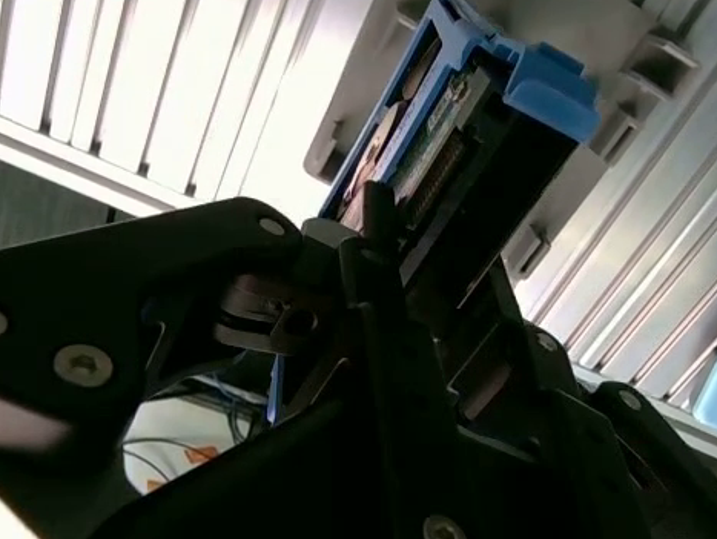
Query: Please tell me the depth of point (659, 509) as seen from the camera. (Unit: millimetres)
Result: I'd estimate 101 millimetres.
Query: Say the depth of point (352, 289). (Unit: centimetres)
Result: Approximately 10.5 centimetres.
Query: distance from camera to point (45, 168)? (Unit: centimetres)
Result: Around 49.9 centimetres.
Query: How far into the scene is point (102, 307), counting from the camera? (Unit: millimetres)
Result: I'd say 80 millimetres.
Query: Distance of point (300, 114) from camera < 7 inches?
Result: No.
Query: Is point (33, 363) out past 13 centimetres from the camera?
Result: No.
